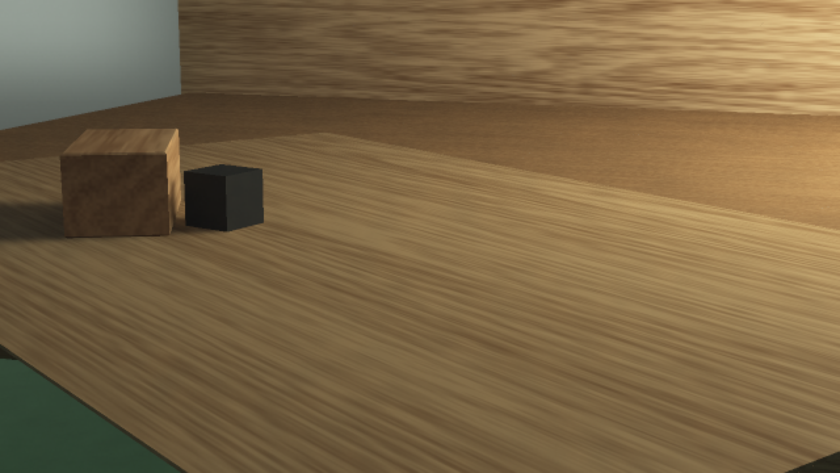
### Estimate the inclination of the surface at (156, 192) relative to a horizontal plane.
Approximately 90°.

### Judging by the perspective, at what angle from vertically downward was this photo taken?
Approximately 78°.

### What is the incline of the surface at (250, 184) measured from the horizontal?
Approximately 90°.

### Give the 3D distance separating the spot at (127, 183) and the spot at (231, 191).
Approximately 2.1 inches.

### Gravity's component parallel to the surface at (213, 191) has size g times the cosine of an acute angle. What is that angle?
Approximately 0°.

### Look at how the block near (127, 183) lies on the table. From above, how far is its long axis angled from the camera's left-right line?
Approximately 83°.

